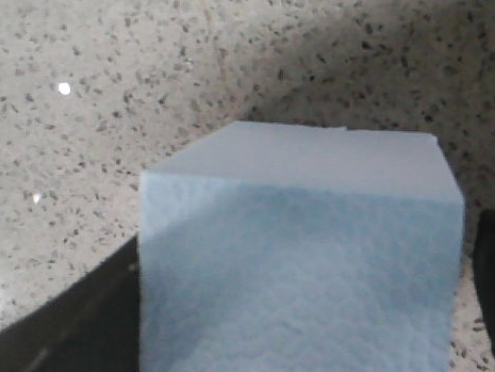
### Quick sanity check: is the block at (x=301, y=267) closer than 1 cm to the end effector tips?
No

